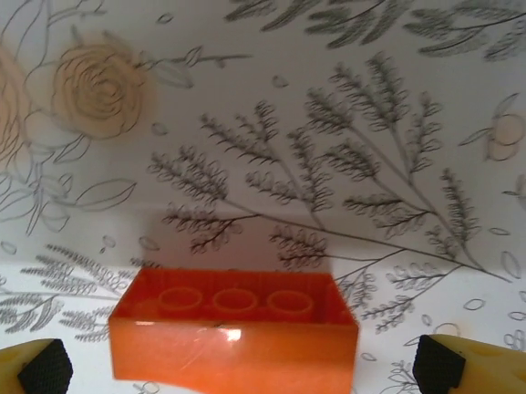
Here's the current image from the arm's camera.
The orange container at pixel 259,341 sits 0.3 inches from the gripper's fingertips.
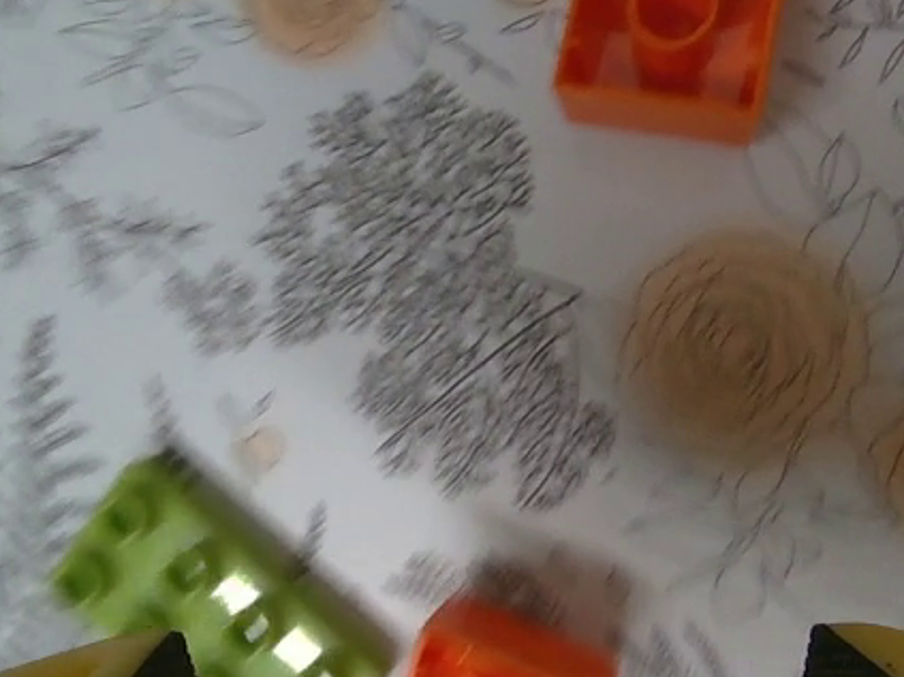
The orange lego at pixel 667,48 sits 3.6 inches from the gripper's fingertips.
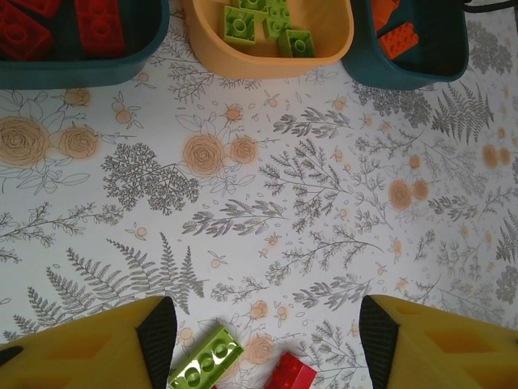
The red lego at pixel 292,374 sits 9.4 inches from the gripper's fingertips.
